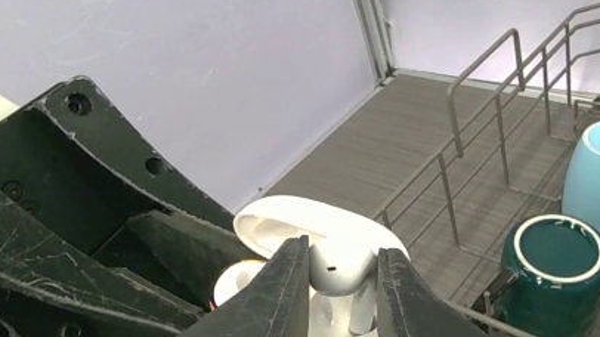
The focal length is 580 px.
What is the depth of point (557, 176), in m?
0.67
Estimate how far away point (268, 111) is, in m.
0.87
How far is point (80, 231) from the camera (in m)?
0.19
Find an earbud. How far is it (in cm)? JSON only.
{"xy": [342, 262], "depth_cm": 14.4}
